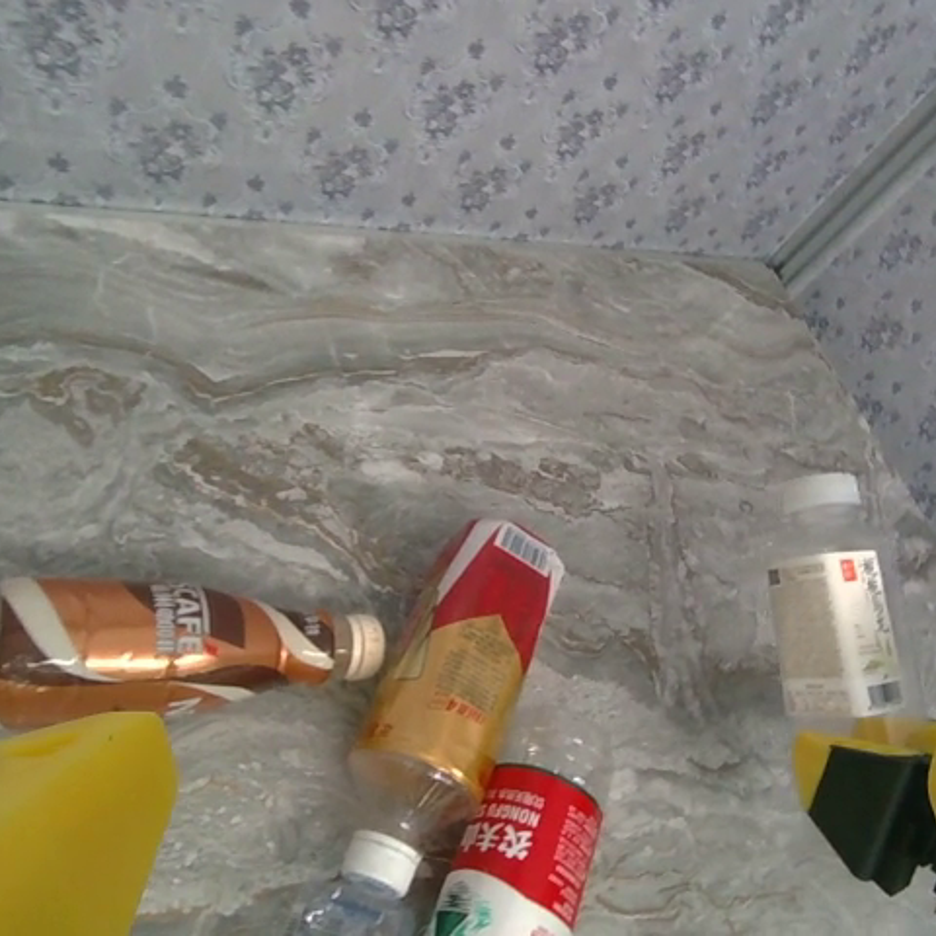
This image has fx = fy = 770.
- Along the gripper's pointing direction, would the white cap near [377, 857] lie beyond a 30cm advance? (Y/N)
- N
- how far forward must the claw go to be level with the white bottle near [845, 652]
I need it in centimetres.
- That'd be 23.1cm.
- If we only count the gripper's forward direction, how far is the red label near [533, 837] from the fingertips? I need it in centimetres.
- Something like 16.3cm.
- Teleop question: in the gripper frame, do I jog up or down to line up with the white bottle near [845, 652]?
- The gripper should go down.
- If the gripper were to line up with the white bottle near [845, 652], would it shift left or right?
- Looks like right.
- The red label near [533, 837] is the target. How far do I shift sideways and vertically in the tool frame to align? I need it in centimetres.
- The gripper should go 0.6cm to the left and 21.8cm down.
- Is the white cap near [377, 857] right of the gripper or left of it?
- Left, I think.
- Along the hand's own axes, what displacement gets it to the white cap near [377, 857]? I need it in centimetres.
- The TCP reaches the white cap near [377, 857] after a tool-frame translation of 7.1cm to the left, 21.0cm down and 14.6cm forward.
